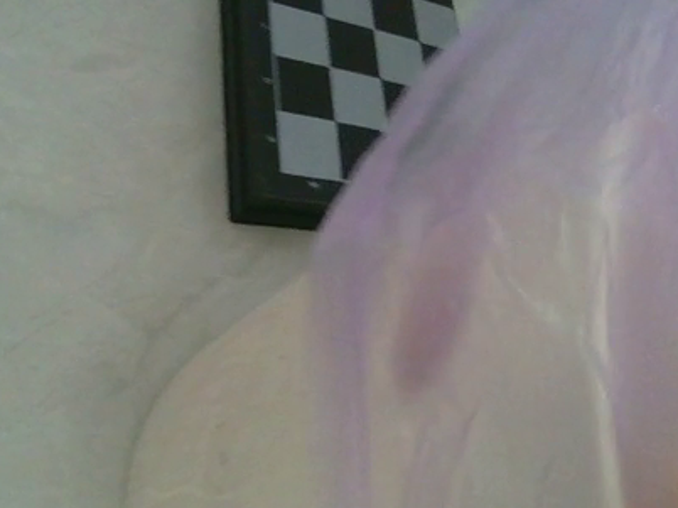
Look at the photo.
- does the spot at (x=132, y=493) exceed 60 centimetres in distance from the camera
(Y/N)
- N
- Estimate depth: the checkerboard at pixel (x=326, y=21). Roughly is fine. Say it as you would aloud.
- forty-four centimetres
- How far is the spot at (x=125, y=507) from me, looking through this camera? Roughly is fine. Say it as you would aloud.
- thirty-two centimetres
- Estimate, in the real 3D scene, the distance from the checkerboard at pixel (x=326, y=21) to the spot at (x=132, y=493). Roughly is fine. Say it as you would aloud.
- thirty-one centimetres
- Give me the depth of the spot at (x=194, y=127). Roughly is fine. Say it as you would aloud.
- forty-one centimetres
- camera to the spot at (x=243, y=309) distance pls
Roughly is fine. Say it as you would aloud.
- thirty-nine centimetres
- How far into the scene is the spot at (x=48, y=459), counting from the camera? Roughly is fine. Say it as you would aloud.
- thirty-one centimetres
